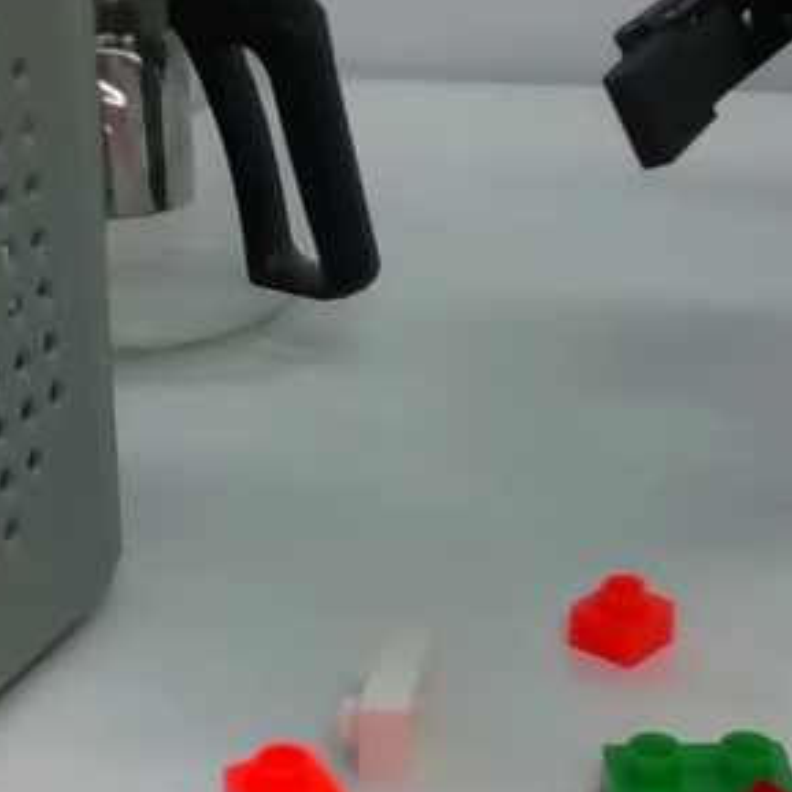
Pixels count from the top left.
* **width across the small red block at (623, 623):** 2.0 centimeters.
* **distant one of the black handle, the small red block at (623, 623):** The black handle.
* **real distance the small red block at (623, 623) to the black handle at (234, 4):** 22.7 centimeters.
